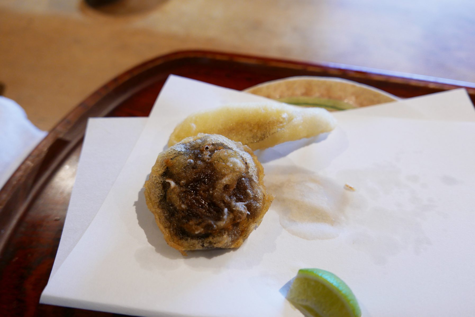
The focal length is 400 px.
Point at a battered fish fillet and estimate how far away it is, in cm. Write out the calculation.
Position in the image: (256, 124)
Opposite edges: (175, 128), (335, 122)
Apparent size = √((335 − 175)² + (128 − 122)²) = 160 px
Physical size ≈ 8.8 cm
Depth = focal length × physical size / apparent size = 400 × 8.8 / 160 = 22.0 cm
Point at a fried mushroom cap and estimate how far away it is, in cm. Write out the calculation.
Position in the image: (207, 192)
Opposite edges: (147, 203), (263, 184)
Apparent size = √((263 − 147)² + (203 − 184)²) = 118 px
Physical size ≈ 5.4 cm
Depth = focal length × physical size / apparent size = 400 × 5.4 / 118 = 18.3 cm
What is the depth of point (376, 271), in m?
0.181
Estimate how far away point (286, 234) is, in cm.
19.3
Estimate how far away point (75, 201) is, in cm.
20.4
